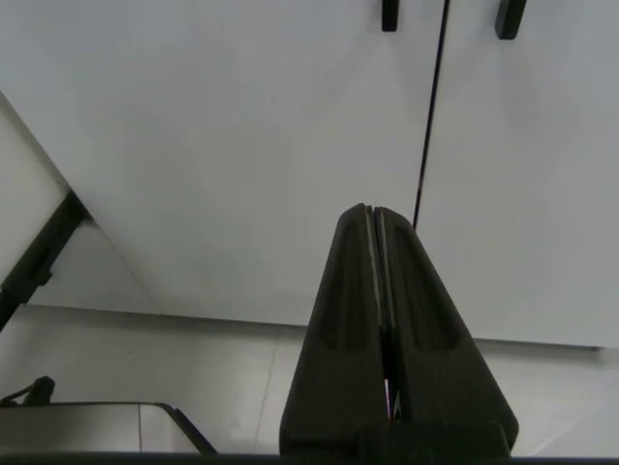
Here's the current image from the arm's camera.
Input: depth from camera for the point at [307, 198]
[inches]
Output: 19
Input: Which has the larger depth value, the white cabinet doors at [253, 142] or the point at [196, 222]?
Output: point at [196, 222]
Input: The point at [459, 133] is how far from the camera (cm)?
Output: 38
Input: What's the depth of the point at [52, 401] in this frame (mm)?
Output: 733
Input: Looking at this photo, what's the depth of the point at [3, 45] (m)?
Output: 0.37
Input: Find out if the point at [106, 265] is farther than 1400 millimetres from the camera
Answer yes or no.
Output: No.
